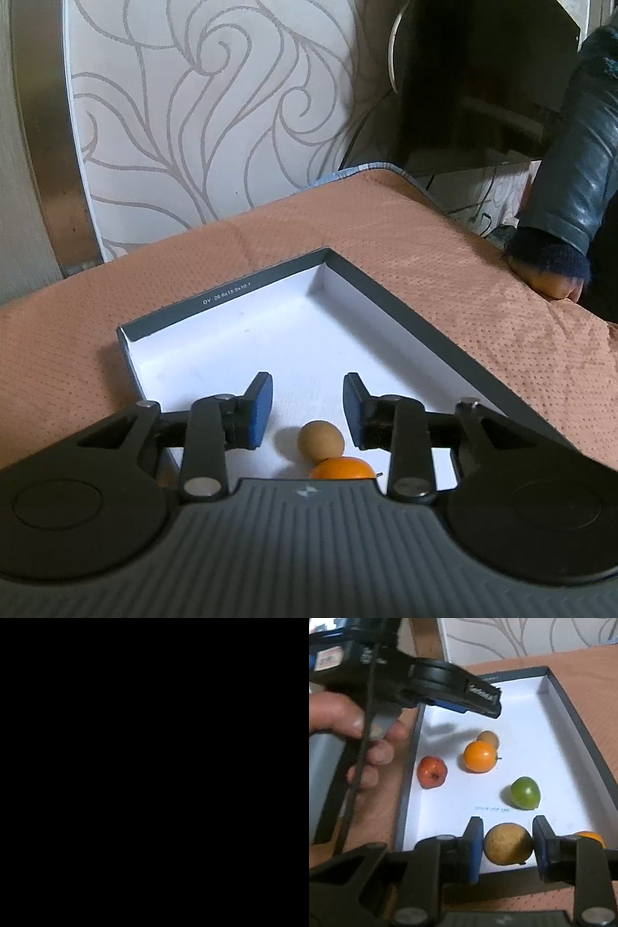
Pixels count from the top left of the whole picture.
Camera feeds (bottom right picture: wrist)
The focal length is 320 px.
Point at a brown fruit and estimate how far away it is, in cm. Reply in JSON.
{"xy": [508, 843], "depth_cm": 12.7}
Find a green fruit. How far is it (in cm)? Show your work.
Pixel: (524, 793)
Edges: (524, 776), (524, 809)
Size in pixels = 809 - 776 = 33 px
Actual size ≈ 2.9 cm
Depth = focal length * actual size / size in pixels = 320 * 2.9 / 33 = 28.1 cm
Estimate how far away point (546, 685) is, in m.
0.444
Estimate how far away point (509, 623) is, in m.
0.656
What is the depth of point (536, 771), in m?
0.324
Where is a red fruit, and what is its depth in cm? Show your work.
Pixel: (431, 772)
Edges: (432, 756), (432, 788)
Size in pixels = 788 - 756 = 32 px
Actual size ≈ 3.1 cm
Depth = focal length * actual size / size in pixels = 320 * 3.1 / 32 = 31.0 cm
